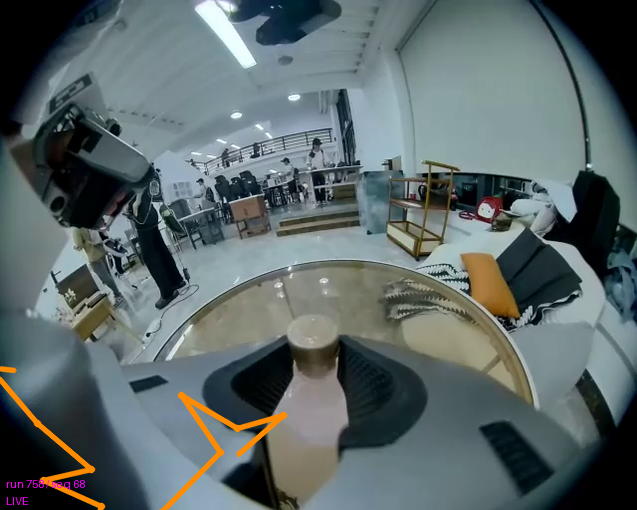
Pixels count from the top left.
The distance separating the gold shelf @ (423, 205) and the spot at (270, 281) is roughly 1.22 meters.
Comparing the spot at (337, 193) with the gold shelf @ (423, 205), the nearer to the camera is the gold shelf @ (423, 205).
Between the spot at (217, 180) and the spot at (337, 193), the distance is 2.91 meters.
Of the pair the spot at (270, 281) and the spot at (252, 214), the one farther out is the spot at (252, 214).
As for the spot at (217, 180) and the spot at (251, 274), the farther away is the spot at (217, 180).
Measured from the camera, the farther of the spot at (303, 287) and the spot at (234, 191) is the spot at (234, 191).
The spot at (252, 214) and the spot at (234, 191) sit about 1.27 meters from each other.
